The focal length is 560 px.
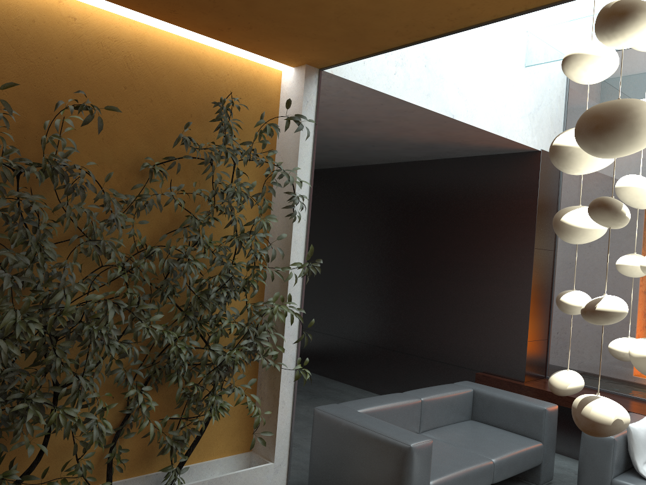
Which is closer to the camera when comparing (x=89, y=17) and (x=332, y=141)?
(x=89, y=17)

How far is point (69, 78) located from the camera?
2.92 m

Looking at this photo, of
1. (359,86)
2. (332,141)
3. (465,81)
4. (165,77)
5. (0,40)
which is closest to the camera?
(0,40)

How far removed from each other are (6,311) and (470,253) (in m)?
4.98

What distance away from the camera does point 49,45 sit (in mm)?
2846

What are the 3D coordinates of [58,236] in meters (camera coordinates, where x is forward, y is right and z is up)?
(2.92, -1.38, 0.03)

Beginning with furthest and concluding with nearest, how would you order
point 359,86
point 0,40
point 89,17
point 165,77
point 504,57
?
1. point 504,57
2. point 359,86
3. point 165,77
4. point 89,17
5. point 0,40

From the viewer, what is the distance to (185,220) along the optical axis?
10.2 ft

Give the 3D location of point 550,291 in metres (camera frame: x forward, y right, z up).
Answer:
(6.05, 2.46, -0.53)

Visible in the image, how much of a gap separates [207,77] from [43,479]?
2.43m

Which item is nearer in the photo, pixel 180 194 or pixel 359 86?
pixel 180 194

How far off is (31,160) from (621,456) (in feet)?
13.8

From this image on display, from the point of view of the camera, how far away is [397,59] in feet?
14.0

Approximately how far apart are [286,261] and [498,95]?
9.39ft

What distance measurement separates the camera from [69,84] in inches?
115

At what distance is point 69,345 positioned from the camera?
8.39 feet

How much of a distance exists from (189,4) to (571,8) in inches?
144

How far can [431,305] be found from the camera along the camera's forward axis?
21.9ft

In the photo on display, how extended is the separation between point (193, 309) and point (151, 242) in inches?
18.3

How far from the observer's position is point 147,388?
9.82 feet

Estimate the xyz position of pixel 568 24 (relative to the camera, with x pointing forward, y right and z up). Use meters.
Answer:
(5.20, 2.28, 2.03)

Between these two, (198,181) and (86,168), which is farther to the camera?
(198,181)

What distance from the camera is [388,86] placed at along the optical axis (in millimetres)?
4195
